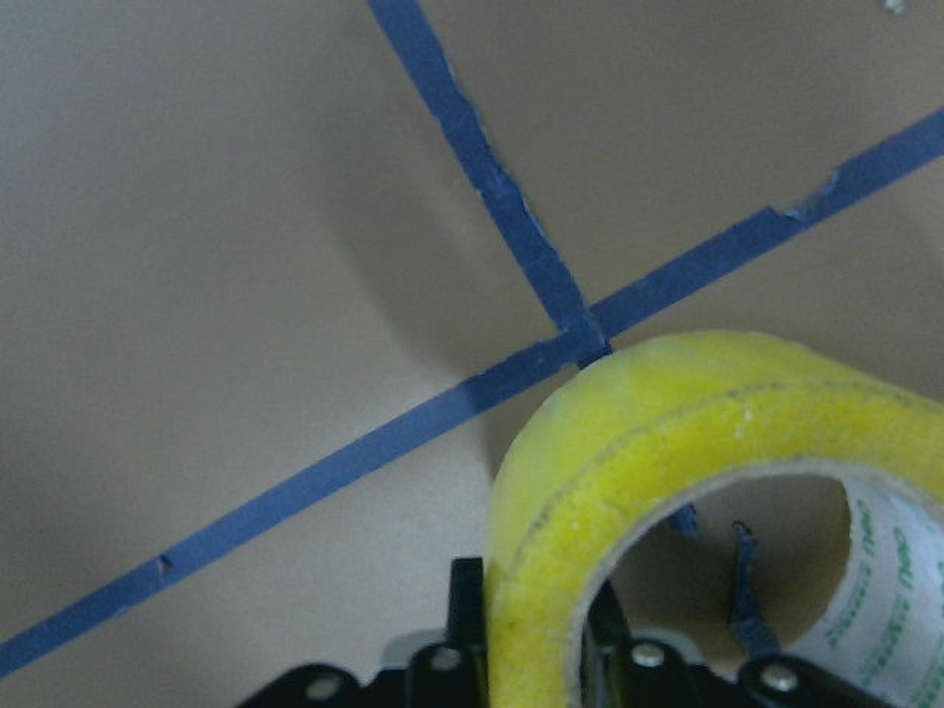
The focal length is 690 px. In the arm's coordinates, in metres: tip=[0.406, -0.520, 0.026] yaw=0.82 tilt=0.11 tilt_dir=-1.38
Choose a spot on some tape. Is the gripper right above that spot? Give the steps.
Tape: pixel (680, 416)
Going straight down, the gripper lands at: (526, 602)
Error right in the image ≈ 0.027 m
Error up in the image ≈ 0.055 m
Image right, in the arm's axes = (cos(yaw), sin(yaw)) = (cos(0.82), sin(0.82)) = (0.682, 0.731)
Image up, in the arm's axes = (-sin(yaw), cos(yaw)) = (-0.731, 0.682)
Move = error right × image right + error up × image up = 0.027 × (0.682, 0.731) + 0.055 × (-0.731, 0.682) = (-0.022, 0.057) m
Goal = tip + move = (0.406, -0.520) + (-0.022, 0.057) = (0.384, -0.463) m
Length of the move = √((-0.022)² + 0.057²) = 0.061 m
Lined up (within 0.02 m)? 0.061 ≥ 0.02, so no
